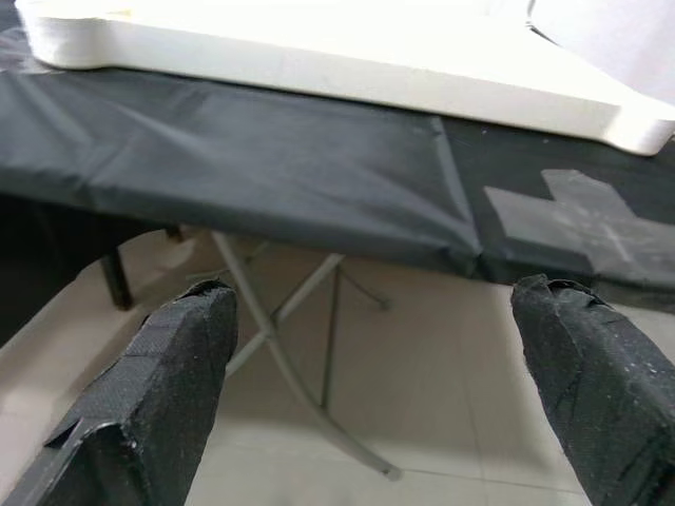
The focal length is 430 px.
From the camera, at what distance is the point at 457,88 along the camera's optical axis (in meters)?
0.388

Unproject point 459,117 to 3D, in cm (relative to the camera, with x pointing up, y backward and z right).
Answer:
(12.5, -40.8, 11.9)

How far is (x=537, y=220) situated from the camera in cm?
27.6

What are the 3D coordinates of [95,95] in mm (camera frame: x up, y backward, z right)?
(112, -313, -173)

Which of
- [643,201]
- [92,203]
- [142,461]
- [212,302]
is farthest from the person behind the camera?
[643,201]

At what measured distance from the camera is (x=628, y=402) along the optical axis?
6.6cm

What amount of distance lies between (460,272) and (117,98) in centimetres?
27.0

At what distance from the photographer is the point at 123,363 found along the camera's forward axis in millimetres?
71

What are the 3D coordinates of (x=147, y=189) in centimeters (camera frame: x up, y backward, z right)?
(3.3, -23.4, -10.2)

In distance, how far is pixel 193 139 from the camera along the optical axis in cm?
28.6

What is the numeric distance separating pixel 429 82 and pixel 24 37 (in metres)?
0.345

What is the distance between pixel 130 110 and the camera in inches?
11.99

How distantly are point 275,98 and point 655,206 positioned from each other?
313mm

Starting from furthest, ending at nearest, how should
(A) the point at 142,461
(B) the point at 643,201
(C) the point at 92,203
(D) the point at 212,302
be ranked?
(B) the point at 643,201 → (C) the point at 92,203 → (D) the point at 212,302 → (A) the point at 142,461

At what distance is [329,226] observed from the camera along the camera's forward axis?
0.235m

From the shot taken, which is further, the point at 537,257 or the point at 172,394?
the point at 537,257

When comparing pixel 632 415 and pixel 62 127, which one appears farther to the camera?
pixel 62 127

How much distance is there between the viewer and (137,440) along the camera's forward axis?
61mm

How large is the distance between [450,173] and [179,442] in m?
0.277

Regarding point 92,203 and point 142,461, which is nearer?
point 142,461

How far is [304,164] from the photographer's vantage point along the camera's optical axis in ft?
0.930

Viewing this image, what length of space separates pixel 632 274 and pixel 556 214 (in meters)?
0.061

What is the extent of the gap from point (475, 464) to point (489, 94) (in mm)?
843
